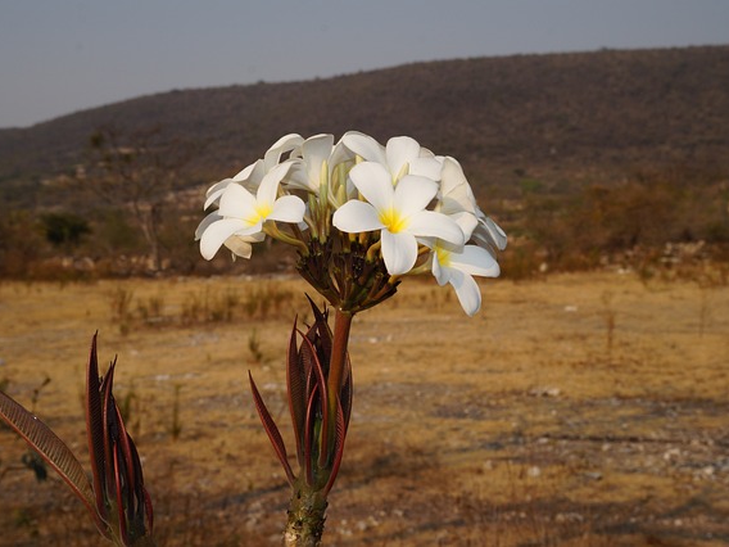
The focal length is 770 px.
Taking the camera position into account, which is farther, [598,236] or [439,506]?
[598,236]

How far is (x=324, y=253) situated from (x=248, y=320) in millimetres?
8257

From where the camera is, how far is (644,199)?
1553cm

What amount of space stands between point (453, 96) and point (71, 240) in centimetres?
3629

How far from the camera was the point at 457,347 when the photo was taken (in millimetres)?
7451

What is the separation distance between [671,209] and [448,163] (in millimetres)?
15948

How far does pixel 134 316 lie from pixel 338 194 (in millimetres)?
8886

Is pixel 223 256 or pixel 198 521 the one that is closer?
pixel 198 521

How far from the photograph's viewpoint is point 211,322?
9.09 m

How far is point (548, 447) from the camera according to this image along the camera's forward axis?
467 centimetres

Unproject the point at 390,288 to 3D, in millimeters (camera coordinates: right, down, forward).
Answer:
(37, 20, 1068)

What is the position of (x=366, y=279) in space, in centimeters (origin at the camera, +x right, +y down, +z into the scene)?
(0, 1, 104)

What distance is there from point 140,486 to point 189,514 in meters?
2.83

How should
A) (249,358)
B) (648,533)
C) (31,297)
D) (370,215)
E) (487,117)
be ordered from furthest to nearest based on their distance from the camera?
(487,117) → (31,297) → (249,358) → (648,533) → (370,215)

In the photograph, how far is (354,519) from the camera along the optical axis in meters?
3.75

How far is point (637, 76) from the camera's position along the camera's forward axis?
49.7m

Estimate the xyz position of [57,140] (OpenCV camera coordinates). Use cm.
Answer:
(-2334, -1009, 5843)

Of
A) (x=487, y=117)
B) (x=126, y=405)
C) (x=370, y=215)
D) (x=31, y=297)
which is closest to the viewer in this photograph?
(x=370, y=215)

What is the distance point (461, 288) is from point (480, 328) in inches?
294

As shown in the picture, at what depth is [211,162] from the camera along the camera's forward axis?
4677 cm

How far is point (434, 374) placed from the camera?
255 inches

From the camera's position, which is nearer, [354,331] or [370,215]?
[370,215]

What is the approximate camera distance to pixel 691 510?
12.4 ft
